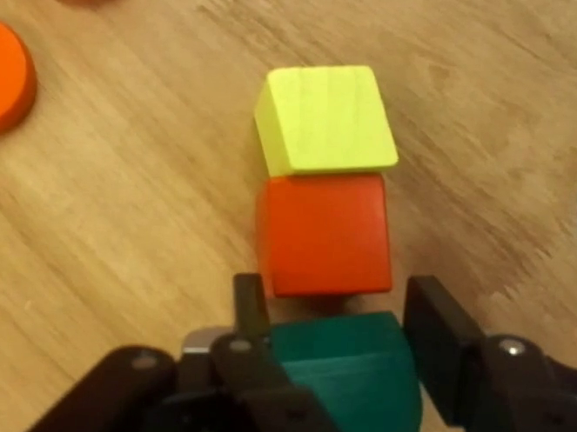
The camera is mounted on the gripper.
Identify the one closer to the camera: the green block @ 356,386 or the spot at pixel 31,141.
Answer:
the green block @ 356,386
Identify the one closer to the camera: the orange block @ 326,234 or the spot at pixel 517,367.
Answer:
the spot at pixel 517,367
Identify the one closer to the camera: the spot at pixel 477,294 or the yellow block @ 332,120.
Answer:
the yellow block @ 332,120
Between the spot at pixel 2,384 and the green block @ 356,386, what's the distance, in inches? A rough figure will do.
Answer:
4 inches
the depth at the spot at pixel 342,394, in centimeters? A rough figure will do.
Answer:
16 centimeters
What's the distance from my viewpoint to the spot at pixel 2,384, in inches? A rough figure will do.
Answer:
7 inches
